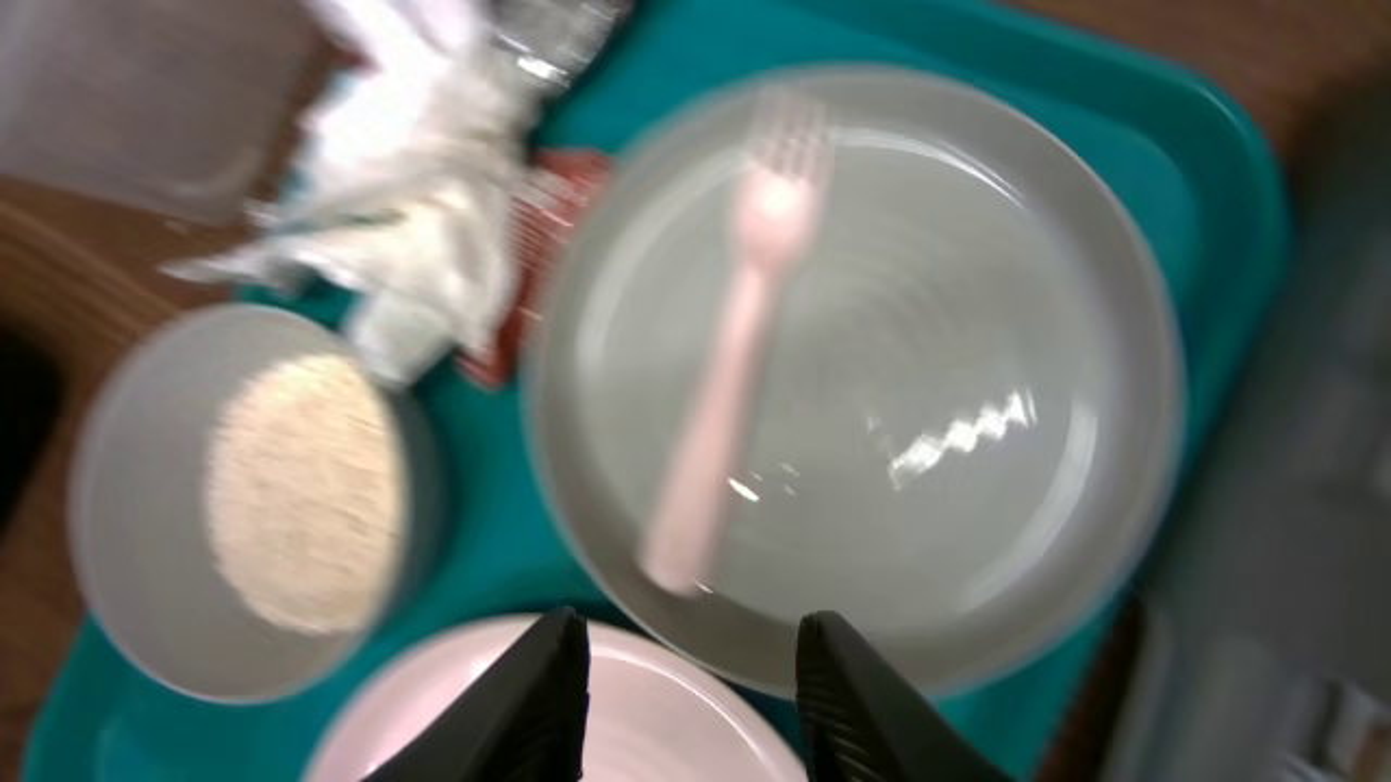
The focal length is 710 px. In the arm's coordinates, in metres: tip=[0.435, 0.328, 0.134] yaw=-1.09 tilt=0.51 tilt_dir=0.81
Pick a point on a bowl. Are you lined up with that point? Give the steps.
Bowl: pixel (181, 626)
Going straight down, the gripper lands at: (764, 518)
Gap right in the image ≈ -0.189 m
Gap up in the image ≈ -0.038 m
Image right, in the arm's axes = (cos(yaw), sin(yaw)) = (cos(-1.09), sin(-1.09)) = (0.462, -0.887)
Image up, in the arm's axes = (-sin(yaw), cos(yaw)) = (0.887, 0.462)
Move = gap right · image right + gap up · image up = -0.189 · (0.462, -0.887) + (-0.038) · (0.887, 0.462) = (-0.121, 0.150) m
New position = tip + move = (0.435, 0.328) + (-0.121, 0.150) = (0.314, 0.478) m
Distance to move = √((-0.121)² + 0.150²) = 0.193 m
Lined up (within 0.02 m)? 0.193 ≥ 0.02, so no
